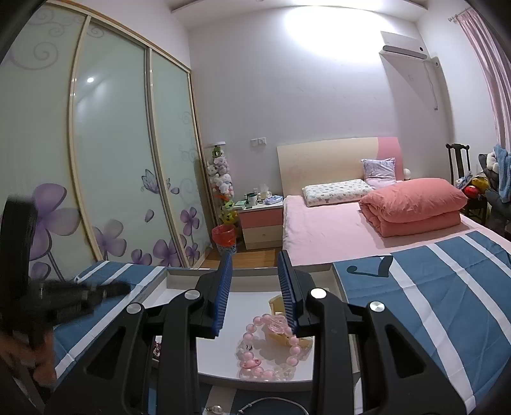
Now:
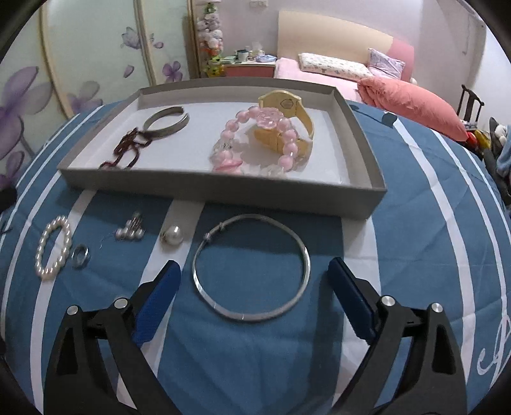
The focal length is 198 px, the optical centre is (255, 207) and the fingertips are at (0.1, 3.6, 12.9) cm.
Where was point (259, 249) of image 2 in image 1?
out of view
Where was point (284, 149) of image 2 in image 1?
[290, 351]
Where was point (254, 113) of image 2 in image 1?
[266, 320]
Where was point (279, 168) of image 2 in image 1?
[288, 366]
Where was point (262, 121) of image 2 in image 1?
[273, 328]
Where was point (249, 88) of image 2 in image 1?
[262, 278]
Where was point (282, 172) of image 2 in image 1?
[291, 367]
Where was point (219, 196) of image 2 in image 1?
[246, 387]
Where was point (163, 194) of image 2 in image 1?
[205, 382]
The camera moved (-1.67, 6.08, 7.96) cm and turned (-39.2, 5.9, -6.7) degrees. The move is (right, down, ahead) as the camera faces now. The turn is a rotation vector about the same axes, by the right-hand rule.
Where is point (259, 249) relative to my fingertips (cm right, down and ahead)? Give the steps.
In image 1: out of view, so can't triangulate
Depth ≈ 12.4 cm
Right of the camera = (x − centre x) × depth / focal length = (259 − 255) × 12.4 / 198 = 0.3 cm
Down from the camera = (y − centre y) × depth / focal length = (249 − 207) × 12.4 / 198 = 2.6 cm
From the fingertips = (right, down, depth) − fingertips = (0.3, 2.6, 12.4) − (0.1, 3.6, 12.9) = (0.2, -1.0, -0.5) cm
Would the fingertips close on that exact spot? maybe
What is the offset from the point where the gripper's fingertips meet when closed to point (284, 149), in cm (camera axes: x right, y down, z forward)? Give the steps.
In image 1: (290, 351)
Lens distortion: too large to triangulate
Depth ≈ 14.8 cm
Right of the camera ≈ 2.3 cm
Down from the camera ≈ -4.5 cm
From the fingertips = (right, down, depth) − fingertips = (2.3, -4.5, 14.8) − (0.1, 3.6, 12.9) = (2.2, -8.1, 1.9) cm
Would the fingertips close on that exact spot? no
